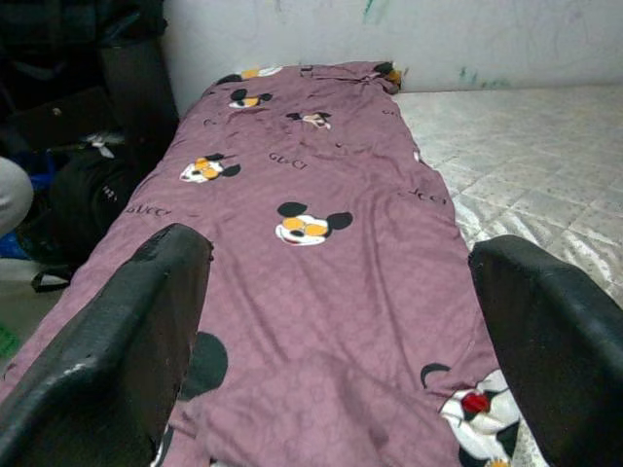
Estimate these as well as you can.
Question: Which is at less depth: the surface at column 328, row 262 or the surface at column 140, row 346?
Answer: the surface at column 140, row 346

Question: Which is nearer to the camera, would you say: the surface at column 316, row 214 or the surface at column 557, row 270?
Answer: the surface at column 557, row 270

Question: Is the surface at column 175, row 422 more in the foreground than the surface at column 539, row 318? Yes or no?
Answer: no

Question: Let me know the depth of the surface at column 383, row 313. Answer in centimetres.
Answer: 52.1 cm

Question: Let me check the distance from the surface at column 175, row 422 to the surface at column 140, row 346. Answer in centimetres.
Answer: 41.9 cm

